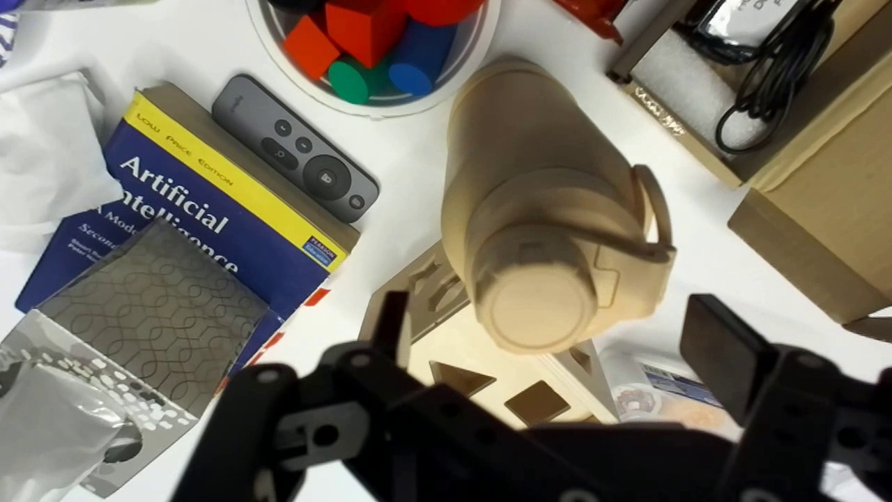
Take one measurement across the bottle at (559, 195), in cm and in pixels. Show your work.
Real span: about 8.3 cm
Opposite edges: (443, 243), (630, 166)
Span in pixels = sqrt((630 - 443)^2 + (243 - 166)^2) = 202 px
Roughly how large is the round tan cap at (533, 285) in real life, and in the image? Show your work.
Real span: about 4.3 cm
Opposite edges: (528, 227), (540, 353)
Span in pixels = sqrt((540 - 528)^2 + (353 - 227)^2) = 127 px
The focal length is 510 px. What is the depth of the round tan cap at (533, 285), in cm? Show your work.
Depth = focal length * real span / span in pixels = 510 * 4.3 / 127 = 17.3 cm
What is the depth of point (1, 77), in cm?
38.9
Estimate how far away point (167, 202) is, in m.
0.392
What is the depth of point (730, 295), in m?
0.467
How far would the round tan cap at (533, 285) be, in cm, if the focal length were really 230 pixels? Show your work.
Depth = focal length * real span / span in pixels = 230 * 4.3 / 127 = 7.8 cm
